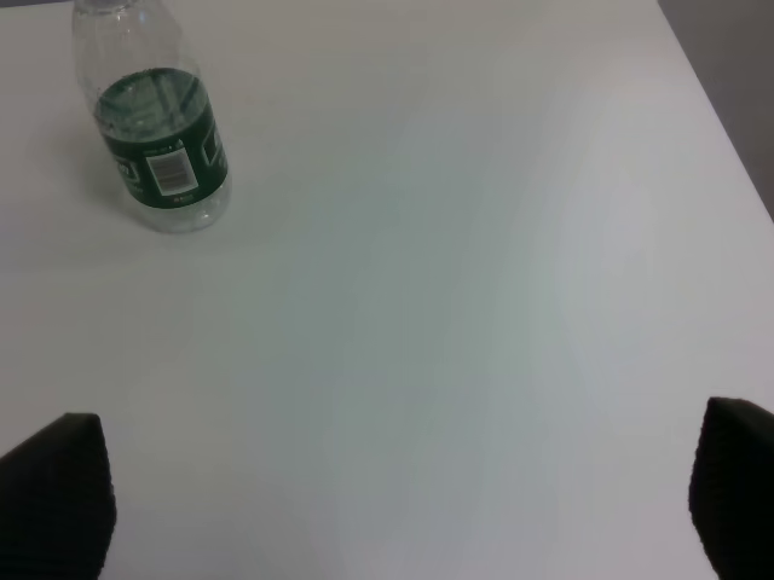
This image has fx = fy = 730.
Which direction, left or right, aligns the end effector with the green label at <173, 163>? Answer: Left
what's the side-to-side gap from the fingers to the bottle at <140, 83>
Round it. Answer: Left: 12 cm
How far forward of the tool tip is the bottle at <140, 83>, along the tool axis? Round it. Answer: Around 27 cm
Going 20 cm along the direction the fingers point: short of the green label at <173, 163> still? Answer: Yes
